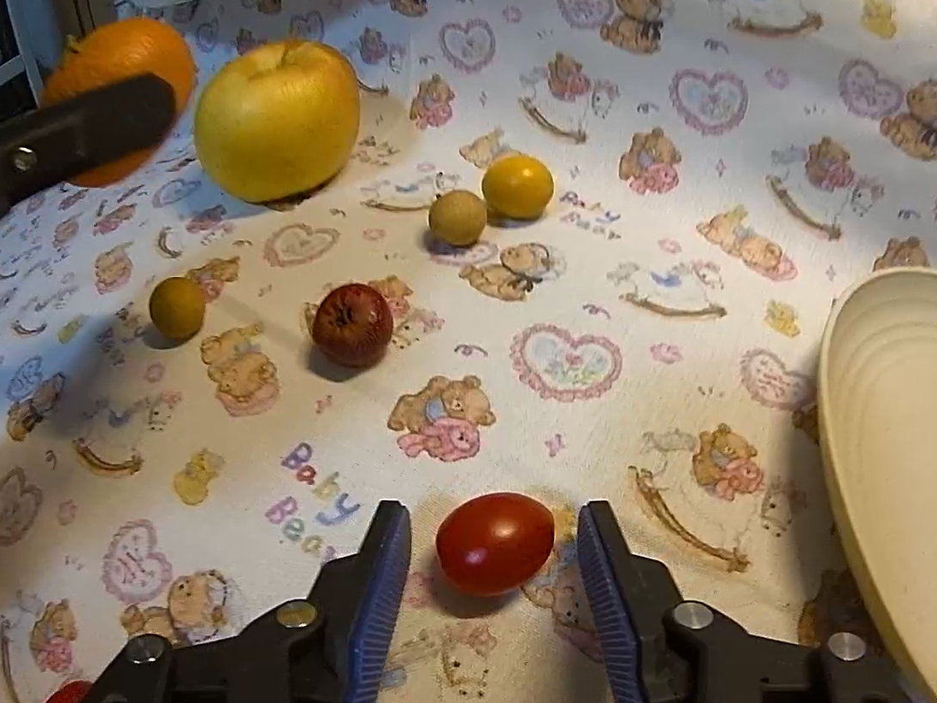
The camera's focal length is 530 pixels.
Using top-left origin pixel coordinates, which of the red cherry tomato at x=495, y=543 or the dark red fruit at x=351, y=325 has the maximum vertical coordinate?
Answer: the red cherry tomato
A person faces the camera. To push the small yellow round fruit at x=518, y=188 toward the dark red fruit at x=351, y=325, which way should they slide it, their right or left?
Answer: right
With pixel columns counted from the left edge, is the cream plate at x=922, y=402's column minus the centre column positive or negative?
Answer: positive
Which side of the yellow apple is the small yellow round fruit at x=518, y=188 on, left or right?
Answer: right
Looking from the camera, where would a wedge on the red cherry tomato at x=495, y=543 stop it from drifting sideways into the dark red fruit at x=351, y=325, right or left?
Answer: left
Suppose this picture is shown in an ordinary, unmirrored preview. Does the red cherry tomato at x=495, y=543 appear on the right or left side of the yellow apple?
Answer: right
